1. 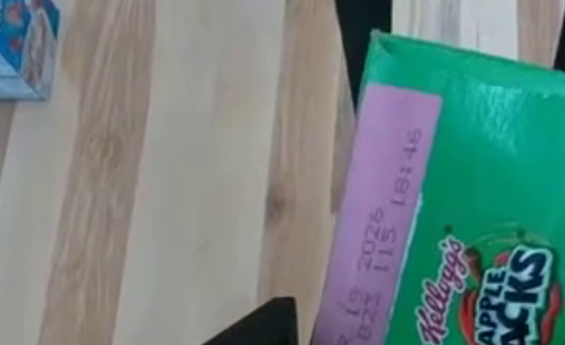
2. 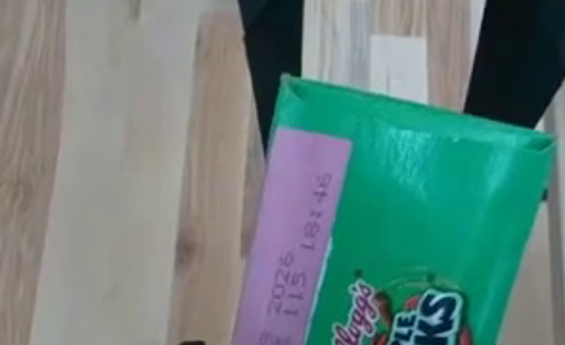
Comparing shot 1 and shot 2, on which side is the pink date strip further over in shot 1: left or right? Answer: right
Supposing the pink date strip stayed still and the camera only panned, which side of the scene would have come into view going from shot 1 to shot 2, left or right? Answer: right
